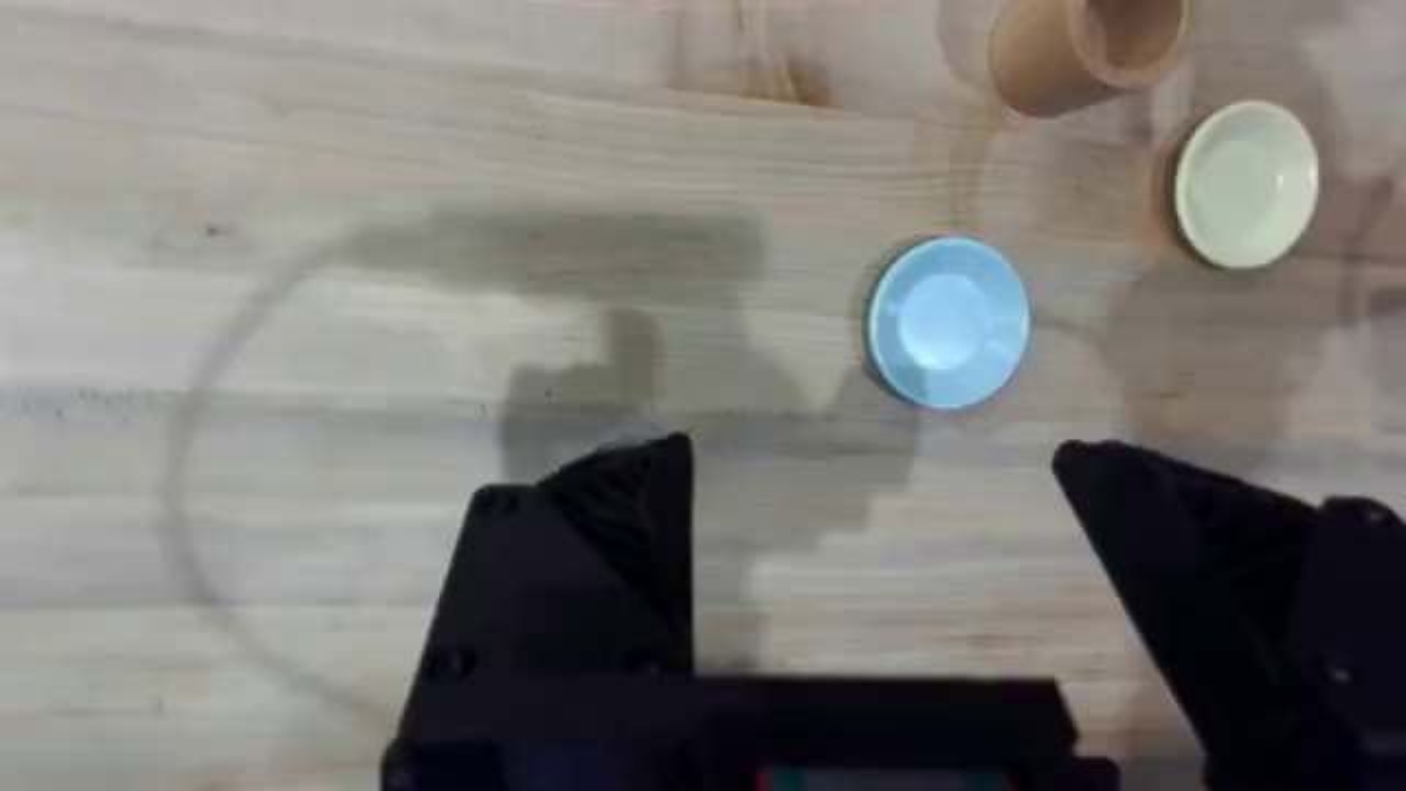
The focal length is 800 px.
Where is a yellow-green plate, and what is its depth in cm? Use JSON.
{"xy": [1244, 185], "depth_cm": 39.5}
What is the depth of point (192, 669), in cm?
33.8
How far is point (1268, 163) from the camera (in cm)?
39.6
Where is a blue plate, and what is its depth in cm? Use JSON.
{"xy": [947, 324], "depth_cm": 37.6}
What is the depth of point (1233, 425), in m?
0.42
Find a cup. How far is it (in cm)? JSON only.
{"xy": [1081, 45], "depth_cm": 31.4}
